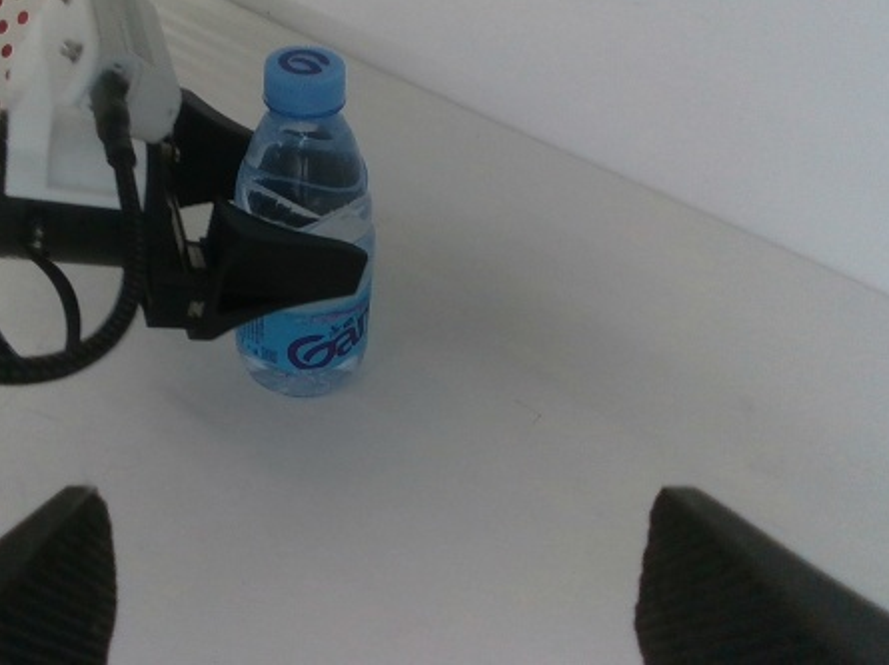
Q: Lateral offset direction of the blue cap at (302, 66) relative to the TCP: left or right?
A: The answer is left.
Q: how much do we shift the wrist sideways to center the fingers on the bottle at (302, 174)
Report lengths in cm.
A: About 2.1 cm to the left, I think.
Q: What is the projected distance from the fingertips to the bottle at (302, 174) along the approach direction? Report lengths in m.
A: Around 0.251 m forward.
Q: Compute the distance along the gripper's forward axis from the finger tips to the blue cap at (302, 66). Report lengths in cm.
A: The blue cap at (302, 66) is 25.1 cm ahead.
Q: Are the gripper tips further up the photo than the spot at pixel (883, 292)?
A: No.
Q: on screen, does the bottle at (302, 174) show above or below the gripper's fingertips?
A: The bottle at (302, 174) appears above the gripper's fingertips in the photo.
